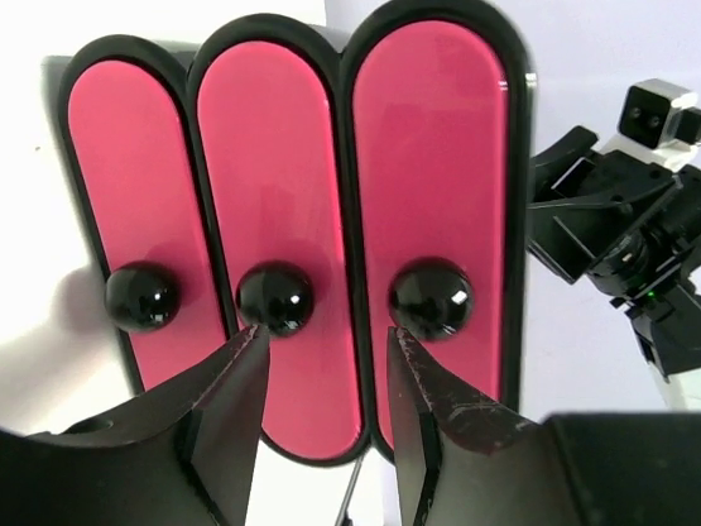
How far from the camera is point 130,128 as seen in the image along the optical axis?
187 millimetres

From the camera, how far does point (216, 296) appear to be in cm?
21.0

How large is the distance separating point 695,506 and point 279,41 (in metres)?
0.171

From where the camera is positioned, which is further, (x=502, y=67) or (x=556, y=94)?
(x=556, y=94)

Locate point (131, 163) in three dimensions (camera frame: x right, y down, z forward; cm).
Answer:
(-8.5, -3.9, 19.3)

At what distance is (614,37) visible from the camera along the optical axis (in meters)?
0.556

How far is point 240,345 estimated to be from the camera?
121 mm

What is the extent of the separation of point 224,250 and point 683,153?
362 millimetres

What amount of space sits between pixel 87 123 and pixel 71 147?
0.014 metres

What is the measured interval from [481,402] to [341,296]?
112mm

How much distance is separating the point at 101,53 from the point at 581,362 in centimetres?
69.3

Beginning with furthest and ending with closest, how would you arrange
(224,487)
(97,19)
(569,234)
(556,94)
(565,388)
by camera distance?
(565,388) > (556,94) > (569,234) > (97,19) > (224,487)

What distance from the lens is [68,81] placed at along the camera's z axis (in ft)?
0.615

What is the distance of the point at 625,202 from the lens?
13.33 inches

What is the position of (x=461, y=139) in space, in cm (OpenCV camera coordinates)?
(3.6, -4.0, 16.4)

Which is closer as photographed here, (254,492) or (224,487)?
(224,487)

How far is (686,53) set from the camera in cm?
54.6

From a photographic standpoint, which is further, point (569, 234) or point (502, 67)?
point (569, 234)

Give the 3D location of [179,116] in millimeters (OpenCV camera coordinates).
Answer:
(-64, -54, 186)

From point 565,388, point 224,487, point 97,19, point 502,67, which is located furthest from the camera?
point 565,388

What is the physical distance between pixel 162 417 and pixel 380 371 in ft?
0.450

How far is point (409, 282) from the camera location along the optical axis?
17.5cm

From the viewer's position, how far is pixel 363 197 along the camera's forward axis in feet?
0.588
